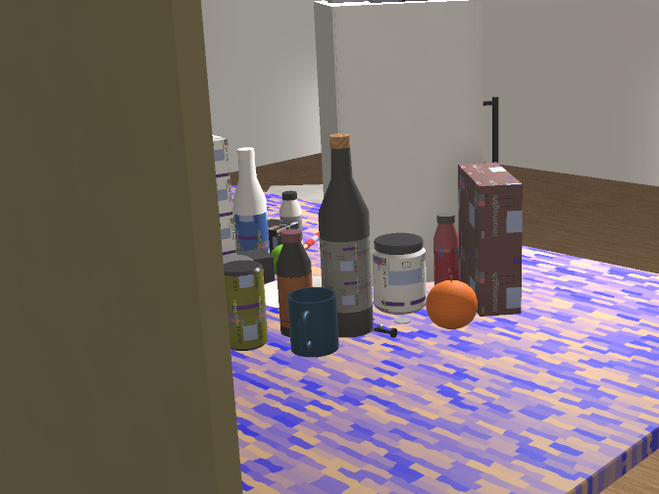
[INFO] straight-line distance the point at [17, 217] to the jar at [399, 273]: 0.81 m
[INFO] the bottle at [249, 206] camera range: 1.68 m
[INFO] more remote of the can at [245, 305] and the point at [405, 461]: the can at [245, 305]
